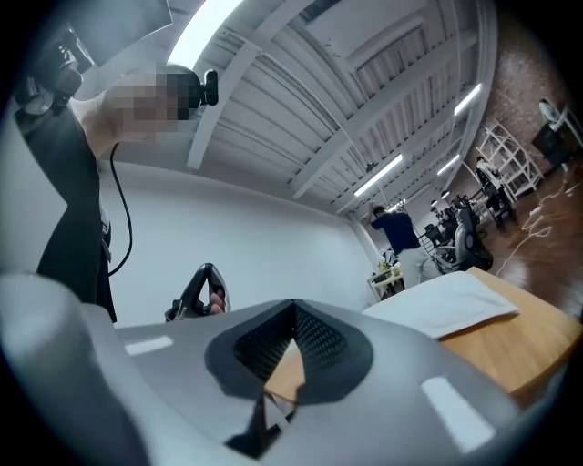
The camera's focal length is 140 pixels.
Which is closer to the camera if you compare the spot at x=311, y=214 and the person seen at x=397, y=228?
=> the person seen at x=397, y=228
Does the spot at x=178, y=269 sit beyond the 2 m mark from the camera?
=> no
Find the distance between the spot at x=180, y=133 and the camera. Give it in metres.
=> 1.137 m
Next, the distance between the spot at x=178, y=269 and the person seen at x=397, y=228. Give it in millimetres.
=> 2330 mm
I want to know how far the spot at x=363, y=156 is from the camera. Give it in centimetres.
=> 257.4 cm
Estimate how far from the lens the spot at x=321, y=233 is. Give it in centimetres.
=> 277.6 cm
